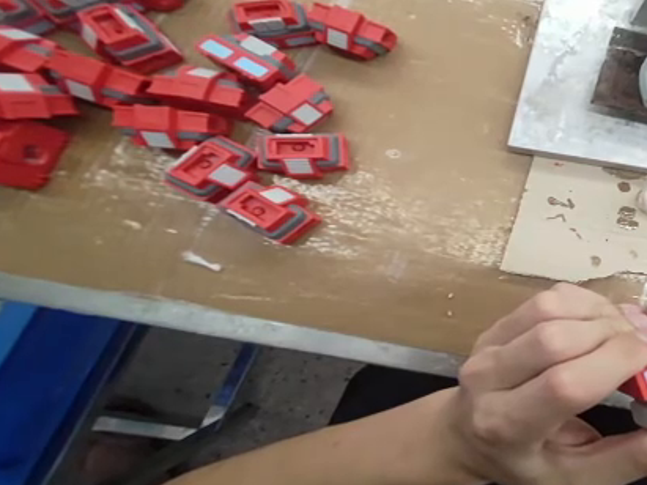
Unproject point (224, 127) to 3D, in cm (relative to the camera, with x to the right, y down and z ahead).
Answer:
(-5.7, -9.5, 37.2)

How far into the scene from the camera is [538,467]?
0.585ft

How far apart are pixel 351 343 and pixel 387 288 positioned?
50 millimetres

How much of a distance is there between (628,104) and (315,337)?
0.921ft

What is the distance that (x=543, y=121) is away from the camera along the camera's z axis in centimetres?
30.8

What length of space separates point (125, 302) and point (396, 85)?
0.240m

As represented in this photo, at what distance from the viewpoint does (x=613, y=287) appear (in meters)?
0.300

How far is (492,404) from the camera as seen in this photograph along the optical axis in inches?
6.39

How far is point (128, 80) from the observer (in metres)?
0.365

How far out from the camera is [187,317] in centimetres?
38.1

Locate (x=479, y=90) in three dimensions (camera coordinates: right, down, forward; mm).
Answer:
(95, -141, 339)

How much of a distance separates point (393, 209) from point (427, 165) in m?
0.045

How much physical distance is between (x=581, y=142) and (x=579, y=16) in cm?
13.0

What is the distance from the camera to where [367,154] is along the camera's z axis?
1.183 feet

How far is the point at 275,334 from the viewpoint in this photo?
0.367 m

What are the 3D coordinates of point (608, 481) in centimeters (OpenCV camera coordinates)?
(9.2, 11.5, 16.1)

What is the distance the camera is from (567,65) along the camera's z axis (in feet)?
1.007

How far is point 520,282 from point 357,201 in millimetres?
129
